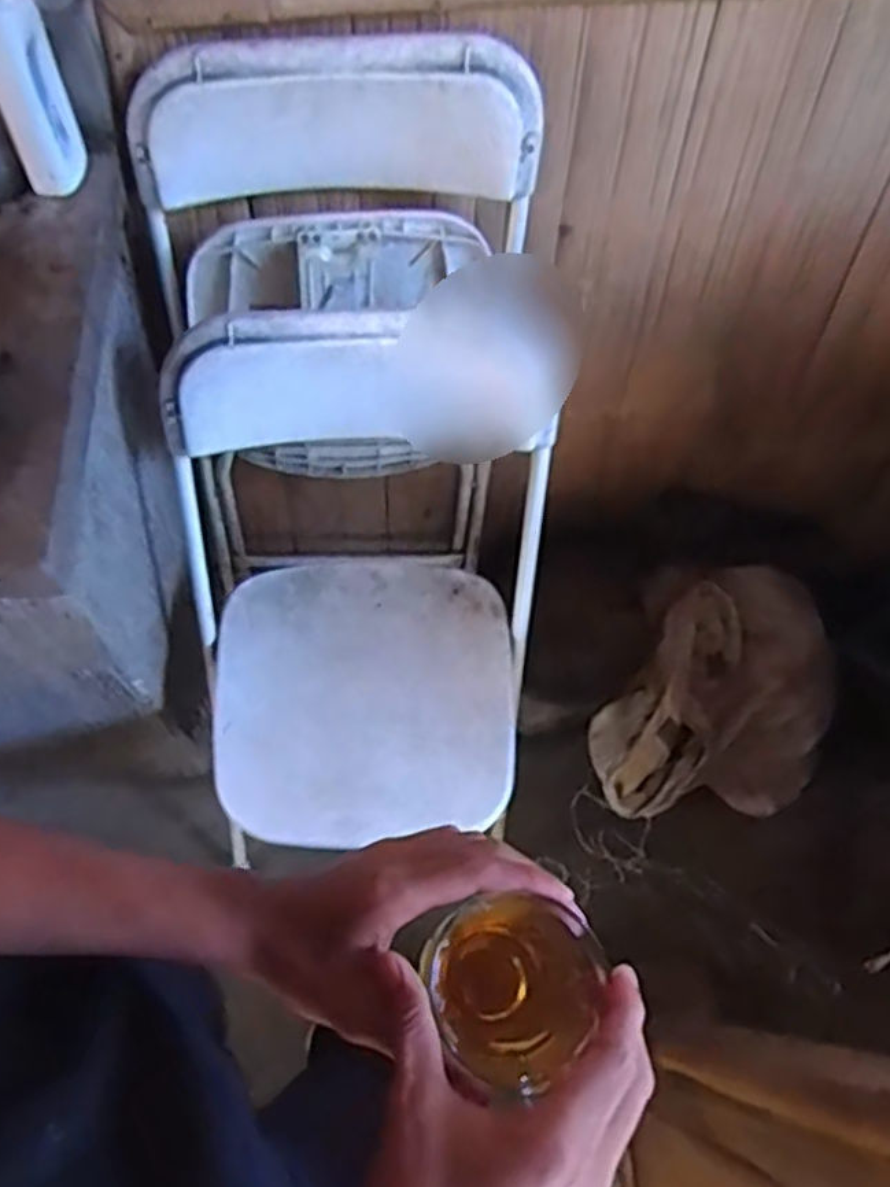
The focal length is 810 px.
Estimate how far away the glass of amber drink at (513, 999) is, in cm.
38.8
